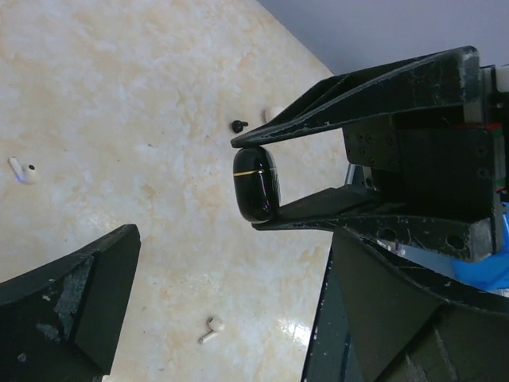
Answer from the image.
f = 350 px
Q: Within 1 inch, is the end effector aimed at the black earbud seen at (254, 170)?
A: yes
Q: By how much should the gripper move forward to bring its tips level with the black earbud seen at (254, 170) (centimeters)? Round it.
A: 5
